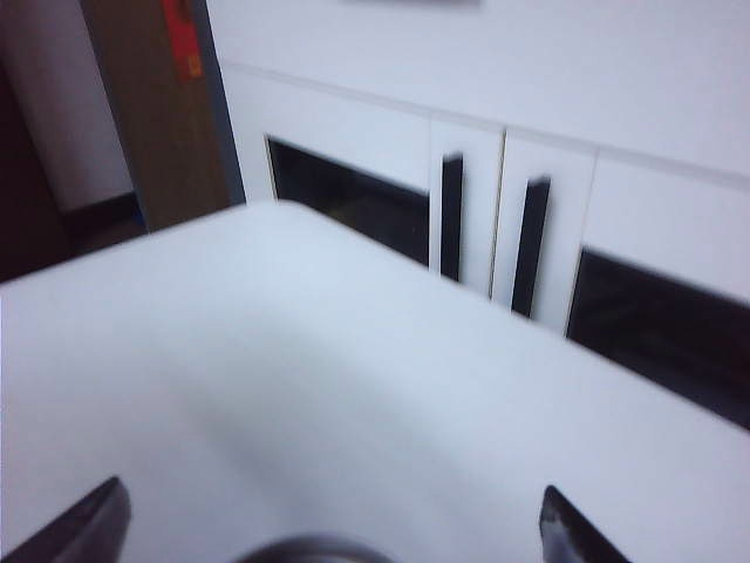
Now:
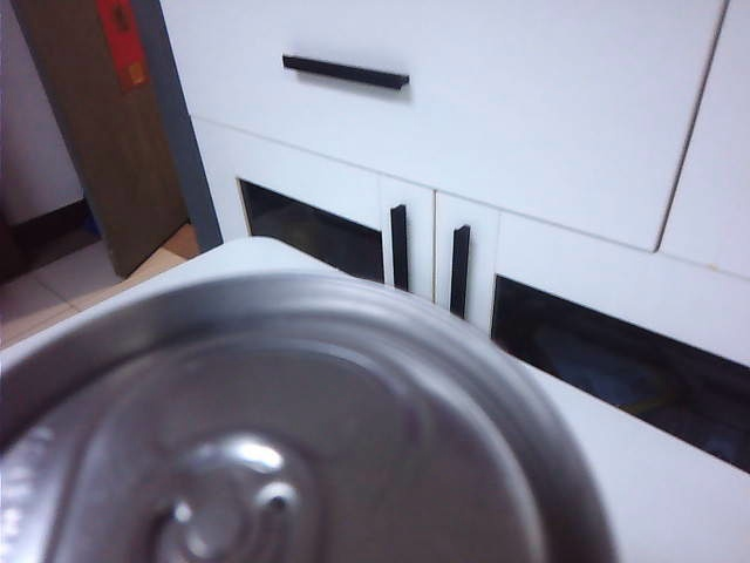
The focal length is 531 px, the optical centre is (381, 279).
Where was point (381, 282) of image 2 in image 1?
[424, 265]
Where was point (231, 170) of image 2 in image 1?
[260, 129]
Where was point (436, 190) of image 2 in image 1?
[507, 128]
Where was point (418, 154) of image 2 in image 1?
[486, 81]
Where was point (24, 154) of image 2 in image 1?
[79, 141]
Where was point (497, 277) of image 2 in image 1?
[582, 251]
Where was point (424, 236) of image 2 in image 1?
[485, 198]
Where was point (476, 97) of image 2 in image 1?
out of view
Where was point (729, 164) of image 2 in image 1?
out of view
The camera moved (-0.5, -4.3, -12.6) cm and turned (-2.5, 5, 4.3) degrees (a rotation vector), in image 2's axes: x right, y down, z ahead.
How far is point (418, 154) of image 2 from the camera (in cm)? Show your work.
Match in image 1: (486, 81)
Lens distortion: small
Corrected for the turn = (486, 81) rotated by (2.5, -5, -4.3) degrees = (424, 51)
Shift in y = 51 - 154 = -103 px
Pixels from centre = 51 - 279 = -228 px
Depth = (focal length * move down - pixels from centre * move ahead) / shift = (531 * (-4.3) - (-228) * (-12.6)) / (-103) = (-2283.3 - 2872.8) / (-103) = -5156.1 / (-103) = 50.1 cm
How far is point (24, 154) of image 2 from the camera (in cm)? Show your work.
Match in image 1: (79, 141)
Lens distortion: small
Corrected for the turn = (79, 141) rotated by (2.5, -5, -4.3) degrees = (-1, 134)
Shift in x = -1 - 24 = -25 px
Pixels from centre = -1 - 381 = -382 px
Depth = (focal length * move right - pixels from centre * move ahead) / shift = (531 * (-0.5) - (-382) * (-12.6)) / (-25) = (-265.5 - 4813.2) / (-25) = -5078.7 / (-25) = 203.1 cm
